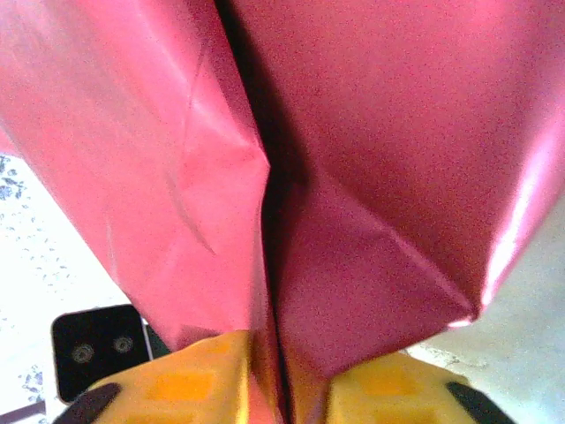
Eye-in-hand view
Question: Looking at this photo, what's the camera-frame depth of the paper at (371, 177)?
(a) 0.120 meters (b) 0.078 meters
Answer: b

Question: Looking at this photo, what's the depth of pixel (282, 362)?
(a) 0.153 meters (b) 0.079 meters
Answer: b

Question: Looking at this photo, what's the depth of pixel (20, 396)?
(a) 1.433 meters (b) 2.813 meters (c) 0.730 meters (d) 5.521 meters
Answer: c

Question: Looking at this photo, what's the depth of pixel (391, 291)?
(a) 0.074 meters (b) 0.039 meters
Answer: a

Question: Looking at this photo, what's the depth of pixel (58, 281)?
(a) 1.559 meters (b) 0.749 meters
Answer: b

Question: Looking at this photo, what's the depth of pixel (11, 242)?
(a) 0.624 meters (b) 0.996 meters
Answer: a

